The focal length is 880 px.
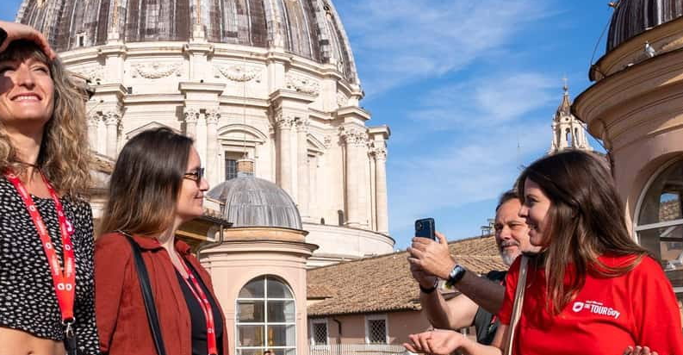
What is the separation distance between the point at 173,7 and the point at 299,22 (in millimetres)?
8714

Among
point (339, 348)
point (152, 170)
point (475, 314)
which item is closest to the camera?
point (152, 170)

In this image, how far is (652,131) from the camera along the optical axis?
29.7ft

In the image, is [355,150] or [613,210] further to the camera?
[355,150]

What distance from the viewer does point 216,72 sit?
5313cm

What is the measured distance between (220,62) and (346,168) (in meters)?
10.3

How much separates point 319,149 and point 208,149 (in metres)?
8.31

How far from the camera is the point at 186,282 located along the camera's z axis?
320 cm

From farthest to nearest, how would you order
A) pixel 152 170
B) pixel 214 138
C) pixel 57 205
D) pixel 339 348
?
pixel 214 138
pixel 339 348
pixel 152 170
pixel 57 205

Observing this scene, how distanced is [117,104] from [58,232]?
49.9 meters

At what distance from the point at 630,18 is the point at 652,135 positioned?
8.69 feet

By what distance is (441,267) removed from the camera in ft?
11.3

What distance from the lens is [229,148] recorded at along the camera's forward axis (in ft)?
170

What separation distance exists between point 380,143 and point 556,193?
5531 cm

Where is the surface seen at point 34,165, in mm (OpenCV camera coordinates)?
(-962, -36, 2734)

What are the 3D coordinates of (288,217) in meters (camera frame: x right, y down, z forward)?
(-1.47, 1.10, 24.15)

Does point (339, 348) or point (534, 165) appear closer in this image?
point (534, 165)

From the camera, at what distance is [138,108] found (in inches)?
2045

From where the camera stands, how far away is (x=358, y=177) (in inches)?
2190

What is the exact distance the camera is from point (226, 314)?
60.8 feet

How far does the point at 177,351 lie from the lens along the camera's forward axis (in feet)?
9.60

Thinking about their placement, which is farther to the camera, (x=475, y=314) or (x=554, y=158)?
(x=475, y=314)

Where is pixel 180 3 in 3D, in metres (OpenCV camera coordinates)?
(-10.29, -11.09, 55.59)
